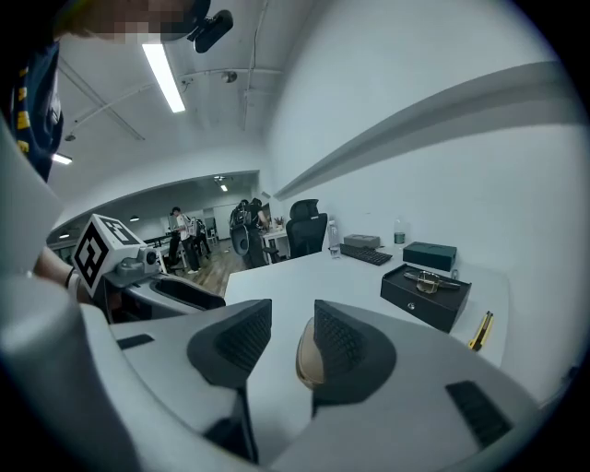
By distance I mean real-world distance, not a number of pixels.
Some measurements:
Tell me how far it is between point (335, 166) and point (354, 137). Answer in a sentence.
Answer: The actual distance between point (335, 166) and point (354, 137) is close to 45.7 centimetres.
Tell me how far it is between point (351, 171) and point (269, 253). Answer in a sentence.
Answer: The actual distance between point (351, 171) and point (269, 253) is close to 106.0 centimetres.
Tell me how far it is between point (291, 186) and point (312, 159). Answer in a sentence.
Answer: The actual distance between point (291, 186) and point (312, 159) is close to 93.2 centimetres.
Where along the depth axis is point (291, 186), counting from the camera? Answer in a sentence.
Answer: Looking through the camera, point (291, 186) is about 213.2 centimetres away.
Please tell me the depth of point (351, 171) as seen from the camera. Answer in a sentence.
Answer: Measured from the camera, point (351, 171) is 101.4 centimetres away.
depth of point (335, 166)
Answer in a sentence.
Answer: The distance from the camera to point (335, 166) is 118.5 centimetres.
